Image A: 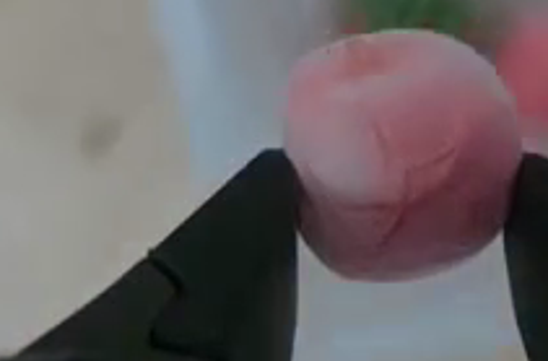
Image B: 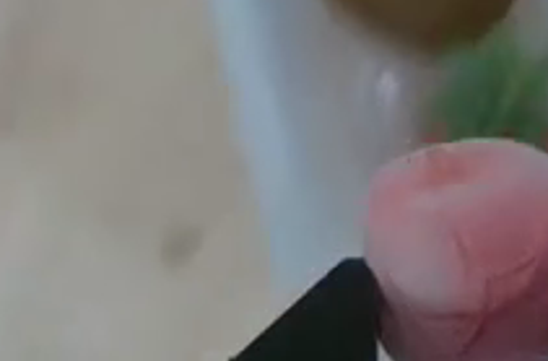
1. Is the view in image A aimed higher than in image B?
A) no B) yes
A
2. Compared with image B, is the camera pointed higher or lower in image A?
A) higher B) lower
B
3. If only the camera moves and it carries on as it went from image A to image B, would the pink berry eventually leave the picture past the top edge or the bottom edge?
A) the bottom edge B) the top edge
A
